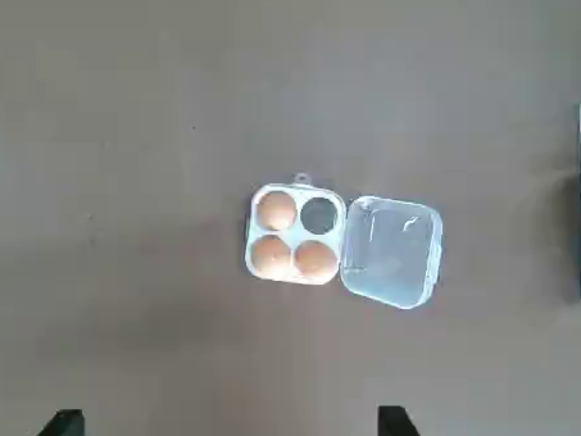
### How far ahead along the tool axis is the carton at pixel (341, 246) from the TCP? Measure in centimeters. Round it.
38 cm.

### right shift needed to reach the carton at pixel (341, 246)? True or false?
true

